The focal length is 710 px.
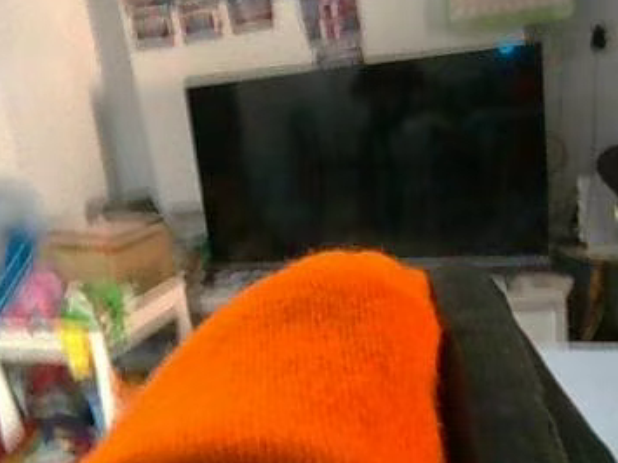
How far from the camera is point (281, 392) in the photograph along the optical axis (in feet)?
0.198

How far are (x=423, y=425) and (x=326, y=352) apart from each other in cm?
1.1

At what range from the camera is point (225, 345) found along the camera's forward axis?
67 mm

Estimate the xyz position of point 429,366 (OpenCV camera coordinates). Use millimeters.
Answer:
(12, 13, 70)

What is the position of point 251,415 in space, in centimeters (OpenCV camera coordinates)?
(-0.5, 1.5, 5.9)

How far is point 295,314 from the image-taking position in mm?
68

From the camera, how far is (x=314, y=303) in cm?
6.9

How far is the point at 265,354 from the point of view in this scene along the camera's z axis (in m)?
0.064

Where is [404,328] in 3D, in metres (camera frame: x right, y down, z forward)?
(0.009, 0.009, 0.070)

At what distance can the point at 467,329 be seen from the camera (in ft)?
0.248

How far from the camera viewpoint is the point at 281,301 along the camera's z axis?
0.070m

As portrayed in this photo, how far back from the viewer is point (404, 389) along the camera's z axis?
64 millimetres

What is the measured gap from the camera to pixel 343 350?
6.4 centimetres
